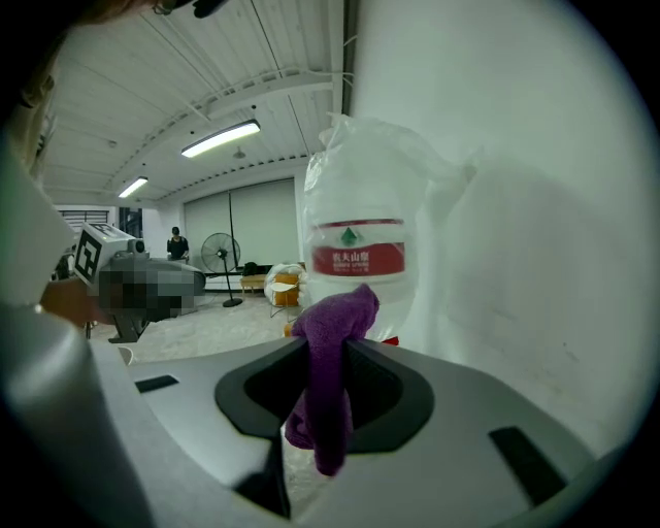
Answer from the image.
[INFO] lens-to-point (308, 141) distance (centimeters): 235
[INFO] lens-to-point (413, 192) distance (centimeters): 25
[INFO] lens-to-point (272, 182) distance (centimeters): 314
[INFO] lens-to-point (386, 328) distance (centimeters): 30
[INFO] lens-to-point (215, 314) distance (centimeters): 234
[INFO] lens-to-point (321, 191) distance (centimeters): 29
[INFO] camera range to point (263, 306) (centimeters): 268
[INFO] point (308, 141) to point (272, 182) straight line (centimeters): 125
